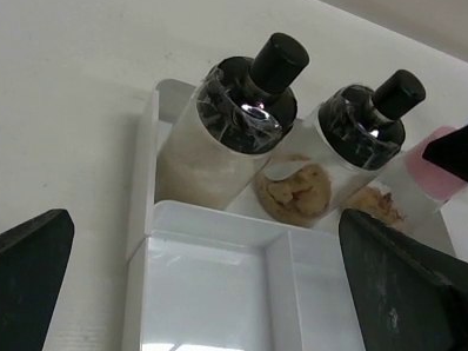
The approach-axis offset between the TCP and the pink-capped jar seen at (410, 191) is 125 mm.
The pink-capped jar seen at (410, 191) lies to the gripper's right.
